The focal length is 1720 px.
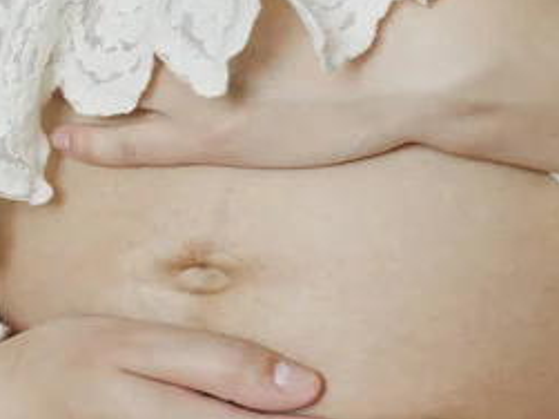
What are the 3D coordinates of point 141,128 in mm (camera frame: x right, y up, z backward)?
(-69, 41, -861)

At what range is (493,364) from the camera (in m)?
0.83

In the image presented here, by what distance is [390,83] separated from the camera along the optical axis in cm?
81

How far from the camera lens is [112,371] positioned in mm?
842

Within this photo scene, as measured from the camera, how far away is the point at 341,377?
2.74 feet

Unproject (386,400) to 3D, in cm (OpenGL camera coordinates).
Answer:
(5, -9, -83)

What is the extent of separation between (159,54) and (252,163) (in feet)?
0.23

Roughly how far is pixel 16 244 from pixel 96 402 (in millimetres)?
131

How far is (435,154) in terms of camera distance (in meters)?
0.84

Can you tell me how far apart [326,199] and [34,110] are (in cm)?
16

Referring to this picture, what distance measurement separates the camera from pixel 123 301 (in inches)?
34.8

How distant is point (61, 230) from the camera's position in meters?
0.91

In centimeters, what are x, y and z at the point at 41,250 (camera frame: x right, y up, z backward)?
(-13, -2, -92)

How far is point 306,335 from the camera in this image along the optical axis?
2.75ft

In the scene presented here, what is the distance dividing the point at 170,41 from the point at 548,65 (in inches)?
7.1

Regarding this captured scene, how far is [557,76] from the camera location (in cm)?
80

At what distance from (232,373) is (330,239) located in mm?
80

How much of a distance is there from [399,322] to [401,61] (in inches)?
4.9
